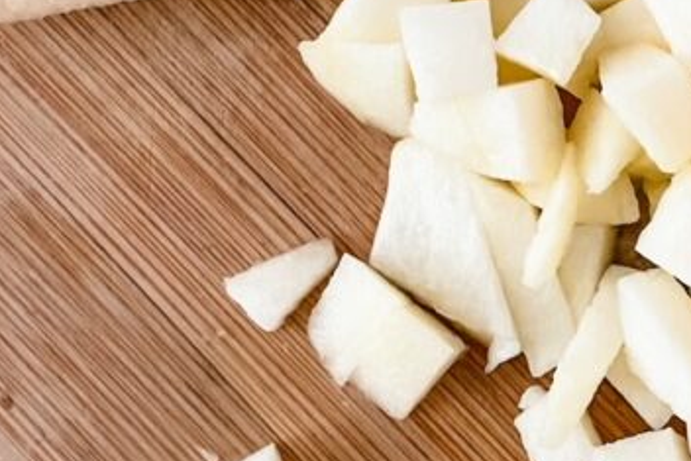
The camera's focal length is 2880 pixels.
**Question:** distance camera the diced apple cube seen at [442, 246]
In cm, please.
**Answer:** 45.5

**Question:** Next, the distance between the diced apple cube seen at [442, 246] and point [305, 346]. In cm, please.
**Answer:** 2.7

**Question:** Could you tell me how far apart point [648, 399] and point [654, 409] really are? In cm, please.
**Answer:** 0.2

